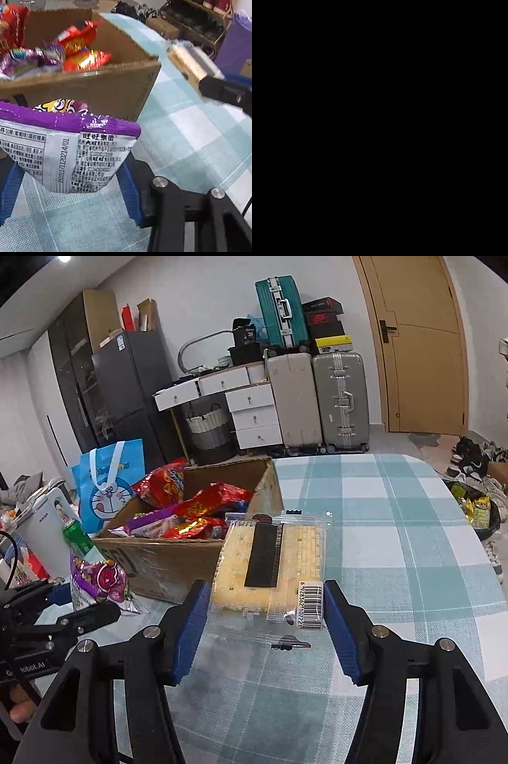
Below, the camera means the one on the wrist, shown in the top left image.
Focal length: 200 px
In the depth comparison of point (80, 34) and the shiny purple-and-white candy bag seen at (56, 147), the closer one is the shiny purple-and-white candy bag seen at (56, 147).
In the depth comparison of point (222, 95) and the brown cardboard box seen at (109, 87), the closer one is point (222, 95).
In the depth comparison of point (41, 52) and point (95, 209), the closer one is point (41, 52).
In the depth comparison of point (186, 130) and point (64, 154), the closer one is point (64, 154).
